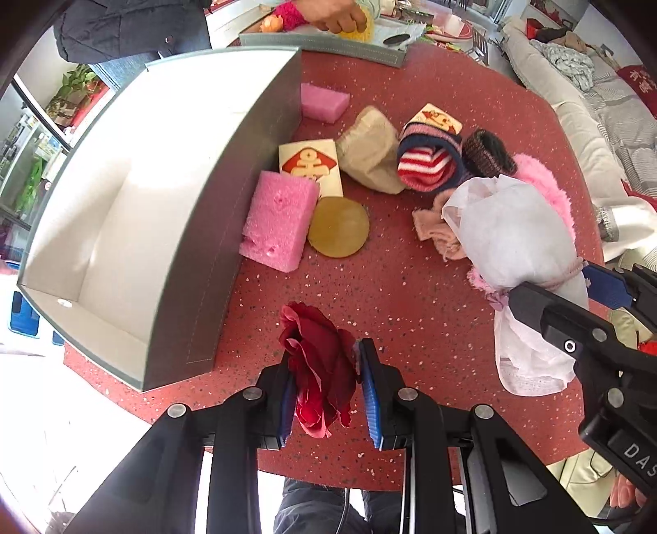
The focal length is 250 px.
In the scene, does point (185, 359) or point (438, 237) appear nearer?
point (185, 359)

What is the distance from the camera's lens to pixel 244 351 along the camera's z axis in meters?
0.18

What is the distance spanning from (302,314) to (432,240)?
0.531 feet

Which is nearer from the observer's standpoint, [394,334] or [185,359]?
[185,359]

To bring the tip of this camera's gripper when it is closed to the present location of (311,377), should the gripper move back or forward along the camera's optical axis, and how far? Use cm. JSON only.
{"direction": "back", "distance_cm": 4.1}

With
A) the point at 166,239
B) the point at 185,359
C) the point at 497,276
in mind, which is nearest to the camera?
the point at 497,276

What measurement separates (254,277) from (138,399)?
16.5 centimetres

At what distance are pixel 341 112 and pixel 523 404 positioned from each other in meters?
0.37

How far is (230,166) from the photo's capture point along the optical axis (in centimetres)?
12.9

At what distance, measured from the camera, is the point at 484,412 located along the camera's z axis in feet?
0.20

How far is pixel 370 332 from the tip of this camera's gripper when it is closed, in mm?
70

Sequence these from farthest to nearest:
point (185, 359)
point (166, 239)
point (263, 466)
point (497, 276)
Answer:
point (166, 239) > point (263, 466) > point (185, 359) > point (497, 276)

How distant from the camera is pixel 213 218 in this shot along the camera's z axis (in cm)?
12.8

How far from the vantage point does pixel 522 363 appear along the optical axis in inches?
3.87

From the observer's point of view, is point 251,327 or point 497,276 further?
point 251,327

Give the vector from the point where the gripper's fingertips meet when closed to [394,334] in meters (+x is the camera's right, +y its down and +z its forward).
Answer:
(0.051, 0.008, 0.063)

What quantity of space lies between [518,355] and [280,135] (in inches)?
9.37

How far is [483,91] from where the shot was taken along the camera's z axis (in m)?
0.30

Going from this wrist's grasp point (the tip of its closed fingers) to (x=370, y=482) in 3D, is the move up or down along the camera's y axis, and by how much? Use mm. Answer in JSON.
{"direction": "down", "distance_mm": 137}

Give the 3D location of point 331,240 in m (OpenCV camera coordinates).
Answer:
(0.001, -0.031, 0.192)

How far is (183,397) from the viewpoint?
170 millimetres

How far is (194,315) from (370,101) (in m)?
0.30

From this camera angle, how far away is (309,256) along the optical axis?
0.20 meters

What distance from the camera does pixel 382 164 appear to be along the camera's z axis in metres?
0.19

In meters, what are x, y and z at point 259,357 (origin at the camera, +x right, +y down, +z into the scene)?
(-0.055, 0.060, 0.183)

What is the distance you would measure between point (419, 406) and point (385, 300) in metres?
0.13

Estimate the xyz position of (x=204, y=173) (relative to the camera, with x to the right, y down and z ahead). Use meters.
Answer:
(-0.126, -0.106, 0.214)
